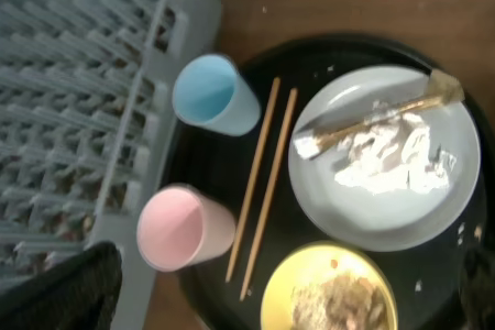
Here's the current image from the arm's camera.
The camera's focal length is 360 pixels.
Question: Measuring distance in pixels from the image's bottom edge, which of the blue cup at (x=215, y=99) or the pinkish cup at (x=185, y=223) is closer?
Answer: the pinkish cup

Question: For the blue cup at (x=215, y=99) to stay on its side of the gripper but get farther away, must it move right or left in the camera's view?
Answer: left

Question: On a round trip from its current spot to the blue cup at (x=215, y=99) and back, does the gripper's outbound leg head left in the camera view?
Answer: yes

